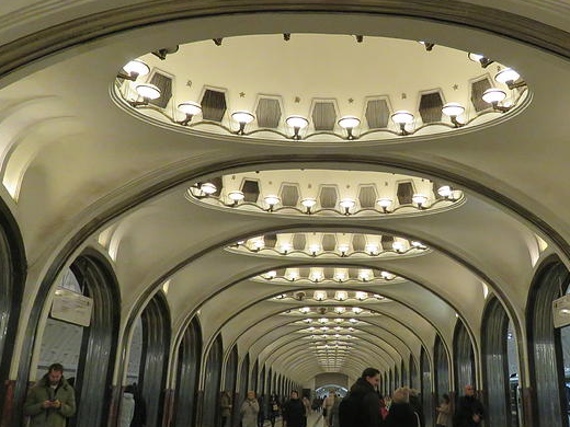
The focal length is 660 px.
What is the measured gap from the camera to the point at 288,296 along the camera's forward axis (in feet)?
77.6

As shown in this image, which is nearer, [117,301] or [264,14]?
[264,14]

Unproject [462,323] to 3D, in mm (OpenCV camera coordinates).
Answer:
(5265, 3275, 19324)

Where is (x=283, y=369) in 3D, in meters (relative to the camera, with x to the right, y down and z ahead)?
(0.00, 11.32, 49.11)

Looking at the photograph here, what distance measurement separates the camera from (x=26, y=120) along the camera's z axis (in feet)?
28.8

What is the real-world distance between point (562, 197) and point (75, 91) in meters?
7.00

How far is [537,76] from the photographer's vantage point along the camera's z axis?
272 inches

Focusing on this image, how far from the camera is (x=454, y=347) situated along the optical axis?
20.4m

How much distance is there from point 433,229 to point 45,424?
27.1 feet

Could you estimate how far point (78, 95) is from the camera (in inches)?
321

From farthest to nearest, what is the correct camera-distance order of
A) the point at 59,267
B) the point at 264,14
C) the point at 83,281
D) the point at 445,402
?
the point at 445,402
the point at 83,281
the point at 59,267
the point at 264,14

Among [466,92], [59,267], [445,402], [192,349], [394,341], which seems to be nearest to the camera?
[466,92]

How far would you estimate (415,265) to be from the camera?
56.4 ft

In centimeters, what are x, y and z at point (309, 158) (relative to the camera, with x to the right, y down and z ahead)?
(38, -84, 992)

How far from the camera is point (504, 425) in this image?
52.4ft

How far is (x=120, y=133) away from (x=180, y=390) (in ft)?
42.8

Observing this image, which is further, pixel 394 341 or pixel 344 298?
pixel 394 341

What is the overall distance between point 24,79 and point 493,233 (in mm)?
9335

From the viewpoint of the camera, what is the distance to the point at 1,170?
29.4ft

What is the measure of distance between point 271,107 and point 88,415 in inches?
278

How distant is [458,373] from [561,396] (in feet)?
25.3

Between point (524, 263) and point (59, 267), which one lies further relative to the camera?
point (524, 263)

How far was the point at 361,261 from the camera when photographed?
1719cm
